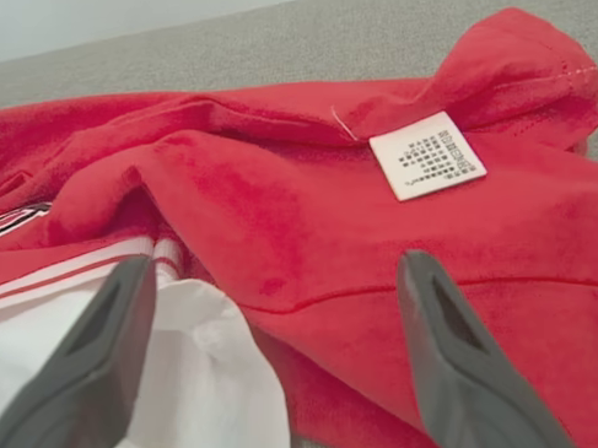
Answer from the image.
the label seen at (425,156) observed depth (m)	0.18
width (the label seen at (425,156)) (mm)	27
